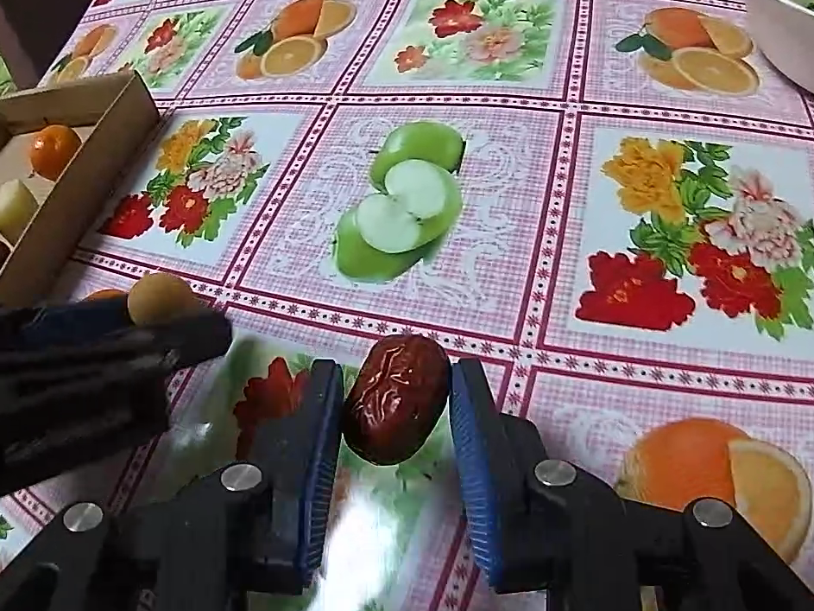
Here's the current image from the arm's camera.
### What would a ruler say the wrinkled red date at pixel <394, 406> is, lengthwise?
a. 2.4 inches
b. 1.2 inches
b. 1.2 inches

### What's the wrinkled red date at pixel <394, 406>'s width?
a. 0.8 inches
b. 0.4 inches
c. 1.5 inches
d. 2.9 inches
a. 0.8 inches

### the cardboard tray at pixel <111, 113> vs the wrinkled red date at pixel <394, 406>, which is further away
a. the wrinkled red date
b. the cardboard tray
b. the cardboard tray

